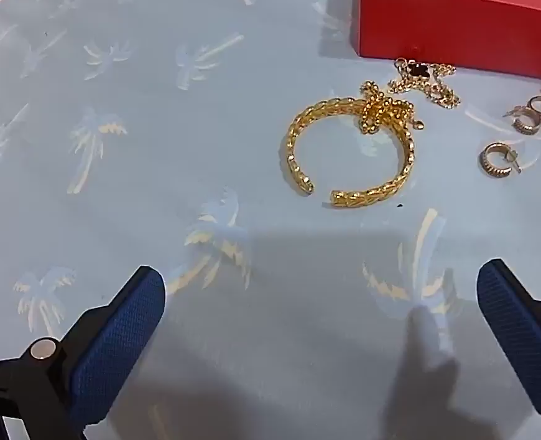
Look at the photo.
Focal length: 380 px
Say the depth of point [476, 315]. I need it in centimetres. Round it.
13cm.
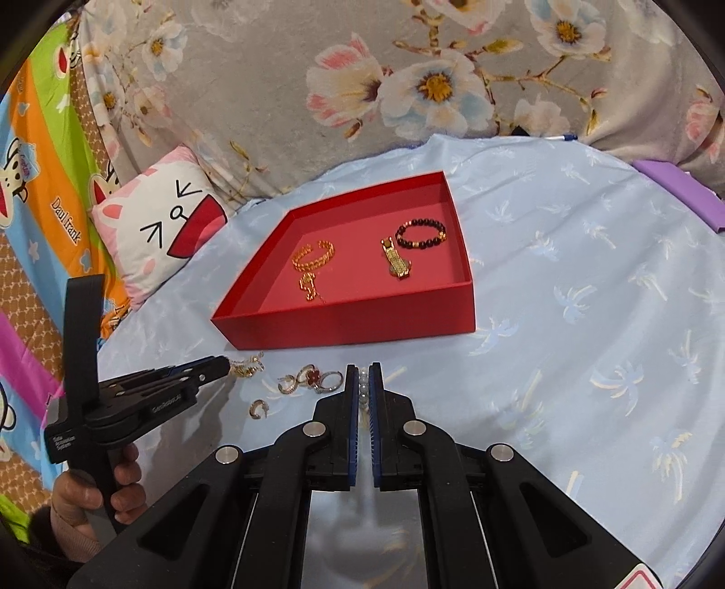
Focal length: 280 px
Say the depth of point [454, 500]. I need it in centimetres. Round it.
5cm.
